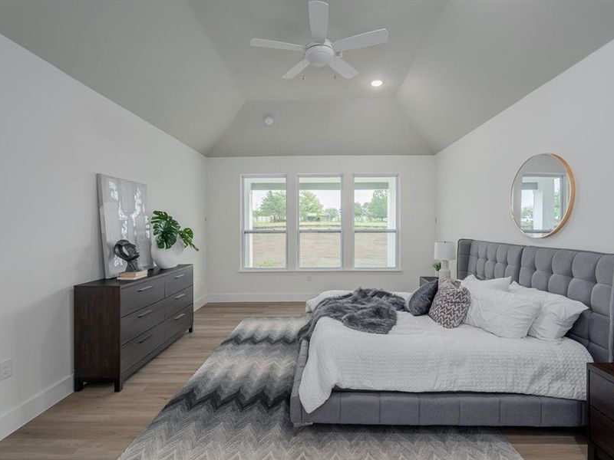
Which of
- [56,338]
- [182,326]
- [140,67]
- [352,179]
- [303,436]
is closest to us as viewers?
[303,436]

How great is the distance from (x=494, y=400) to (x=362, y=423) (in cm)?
88

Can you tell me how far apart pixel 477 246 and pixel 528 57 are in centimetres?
209

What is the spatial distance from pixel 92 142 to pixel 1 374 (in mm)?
1979

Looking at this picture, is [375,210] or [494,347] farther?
[375,210]

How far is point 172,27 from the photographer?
9.74 ft

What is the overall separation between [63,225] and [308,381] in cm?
237

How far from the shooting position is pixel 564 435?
207 centimetres

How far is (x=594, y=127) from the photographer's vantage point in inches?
89.1

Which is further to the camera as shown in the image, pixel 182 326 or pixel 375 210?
pixel 375 210

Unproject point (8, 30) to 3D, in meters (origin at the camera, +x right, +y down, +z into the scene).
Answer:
(-2.01, -1.35, 2.23)

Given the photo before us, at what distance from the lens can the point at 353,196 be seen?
589 cm

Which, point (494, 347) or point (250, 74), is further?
point (250, 74)

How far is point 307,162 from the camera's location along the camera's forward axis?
5.89m

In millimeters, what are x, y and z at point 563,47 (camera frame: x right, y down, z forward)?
(1962, -1396, 2345)

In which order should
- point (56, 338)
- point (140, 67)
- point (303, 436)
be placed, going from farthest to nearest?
point (140, 67) > point (56, 338) > point (303, 436)

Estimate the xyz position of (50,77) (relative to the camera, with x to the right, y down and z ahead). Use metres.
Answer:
(-2.02, -1.20, 2.60)

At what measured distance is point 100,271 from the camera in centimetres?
316

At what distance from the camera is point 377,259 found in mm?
5961

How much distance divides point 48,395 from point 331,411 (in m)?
2.23

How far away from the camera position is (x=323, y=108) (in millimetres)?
5028

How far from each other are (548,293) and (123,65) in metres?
4.18

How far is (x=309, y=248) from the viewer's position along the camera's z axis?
6.04 metres
